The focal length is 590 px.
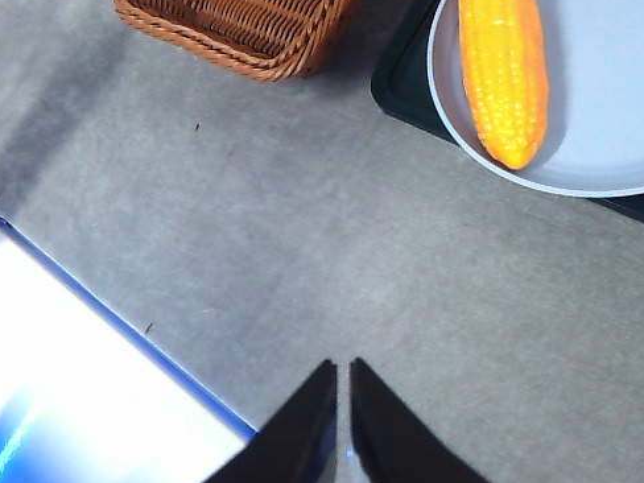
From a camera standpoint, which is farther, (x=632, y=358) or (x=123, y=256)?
(x=123, y=256)

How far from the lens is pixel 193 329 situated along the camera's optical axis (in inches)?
16.20

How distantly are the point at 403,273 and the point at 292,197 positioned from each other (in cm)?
9.9

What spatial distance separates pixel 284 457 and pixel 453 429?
26.3 cm

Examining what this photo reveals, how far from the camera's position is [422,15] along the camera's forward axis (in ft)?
1.326

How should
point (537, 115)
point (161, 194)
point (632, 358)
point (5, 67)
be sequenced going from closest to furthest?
point (632, 358) < point (537, 115) < point (161, 194) < point (5, 67)

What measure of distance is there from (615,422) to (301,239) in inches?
8.27

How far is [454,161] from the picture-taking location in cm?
36.6

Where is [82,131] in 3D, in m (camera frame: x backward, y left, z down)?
(-0.514, 0.204, -0.094)

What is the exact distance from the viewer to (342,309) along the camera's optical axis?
0.370m

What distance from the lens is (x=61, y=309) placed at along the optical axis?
467mm

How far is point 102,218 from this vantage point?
1.564 ft

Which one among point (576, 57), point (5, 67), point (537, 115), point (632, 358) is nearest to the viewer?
point (632, 358)

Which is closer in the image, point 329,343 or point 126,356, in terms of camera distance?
point 329,343

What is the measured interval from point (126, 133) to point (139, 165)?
3.6 centimetres

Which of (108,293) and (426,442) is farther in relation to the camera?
(108,293)

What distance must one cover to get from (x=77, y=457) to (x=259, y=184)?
22.7 cm

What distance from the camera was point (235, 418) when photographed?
1.247ft

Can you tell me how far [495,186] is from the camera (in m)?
0.351

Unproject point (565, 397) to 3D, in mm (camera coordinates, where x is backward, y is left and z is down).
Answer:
(-305, -125, 80)

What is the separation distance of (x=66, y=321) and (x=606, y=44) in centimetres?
41.7

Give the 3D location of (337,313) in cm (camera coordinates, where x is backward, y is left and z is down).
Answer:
(-37.0, -0.9, 4.5)

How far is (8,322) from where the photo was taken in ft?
1.597
